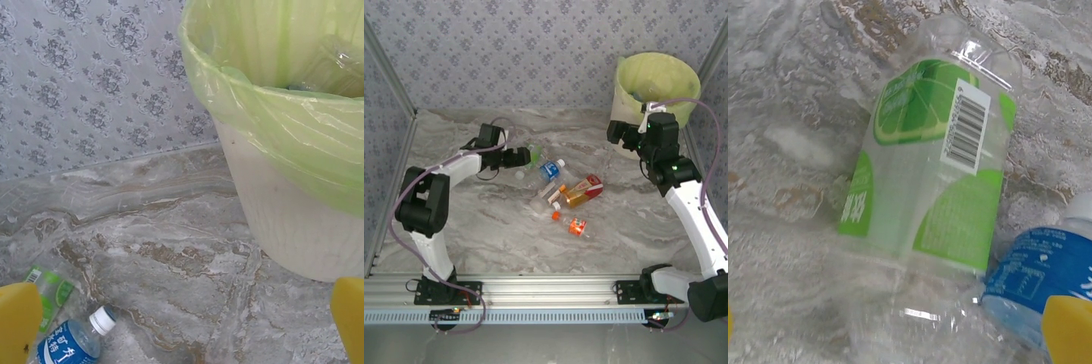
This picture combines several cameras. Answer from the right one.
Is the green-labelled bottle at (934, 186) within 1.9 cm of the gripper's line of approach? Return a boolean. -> false
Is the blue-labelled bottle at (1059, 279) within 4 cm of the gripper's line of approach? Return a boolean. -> false
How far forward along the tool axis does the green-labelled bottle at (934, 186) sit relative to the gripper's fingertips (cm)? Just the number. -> 3.3
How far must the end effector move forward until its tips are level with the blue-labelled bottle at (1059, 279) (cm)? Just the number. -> 4.6
